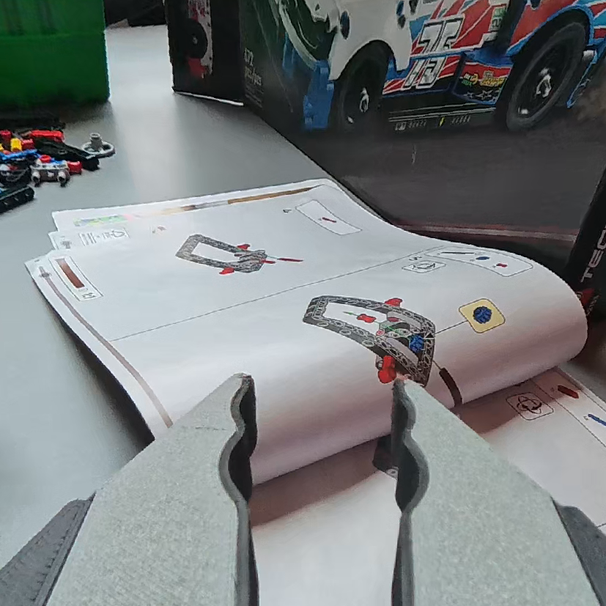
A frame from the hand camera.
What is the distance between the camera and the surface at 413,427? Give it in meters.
0.110
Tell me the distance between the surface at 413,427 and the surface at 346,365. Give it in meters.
0.107
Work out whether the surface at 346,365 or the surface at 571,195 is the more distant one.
surface at 571,195
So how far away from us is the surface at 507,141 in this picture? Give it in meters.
0.312
